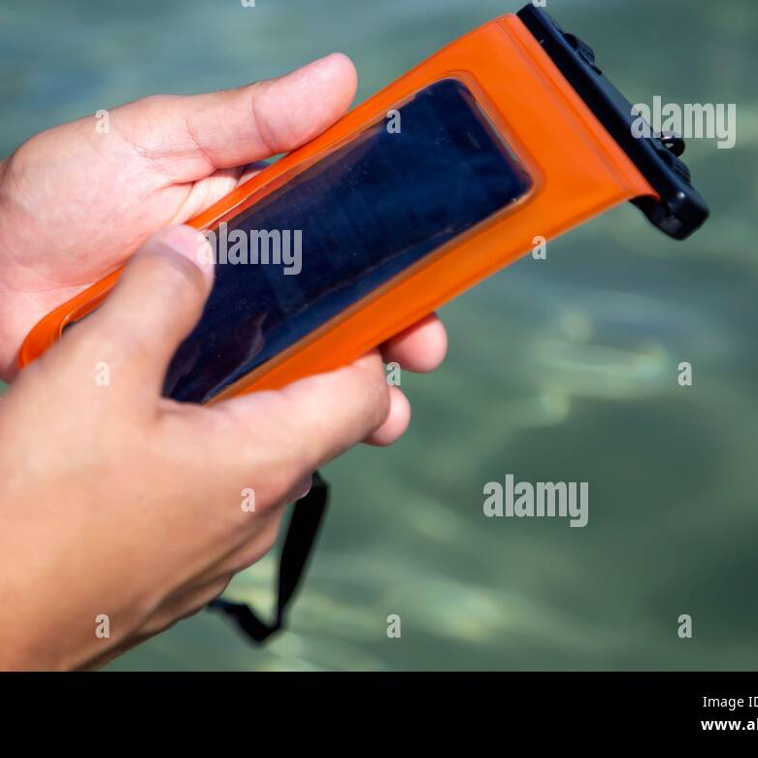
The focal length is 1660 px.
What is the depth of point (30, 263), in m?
0.585
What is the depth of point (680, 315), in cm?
69.0
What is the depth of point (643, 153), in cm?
46.9
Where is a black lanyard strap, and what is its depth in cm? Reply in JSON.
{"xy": [287, 565], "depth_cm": 54.6}
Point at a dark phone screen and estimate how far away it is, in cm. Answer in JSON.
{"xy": [345, 233], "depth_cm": 48.7}
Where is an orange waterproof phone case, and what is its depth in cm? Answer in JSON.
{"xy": [412, 208], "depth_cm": 48.3}
